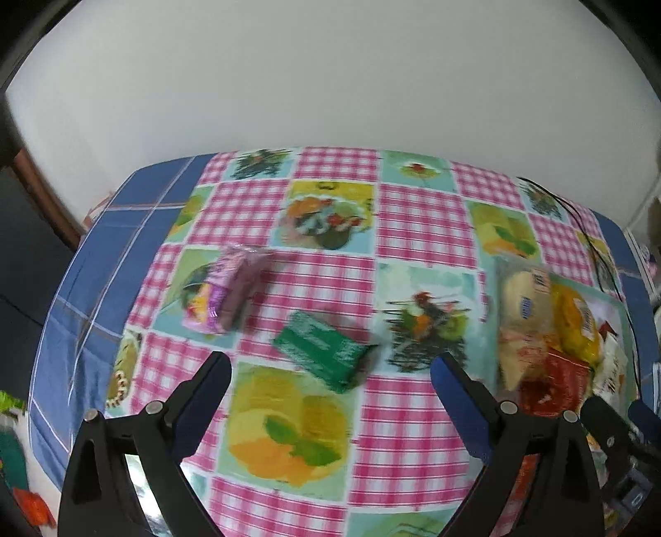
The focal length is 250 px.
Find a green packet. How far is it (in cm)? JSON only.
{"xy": [326, 355], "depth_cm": 20.0}
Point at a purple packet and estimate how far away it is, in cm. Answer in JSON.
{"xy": [229, 293], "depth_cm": 22.4}
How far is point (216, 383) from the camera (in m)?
0.09
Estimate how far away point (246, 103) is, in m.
0.34
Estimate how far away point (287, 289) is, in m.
0.26
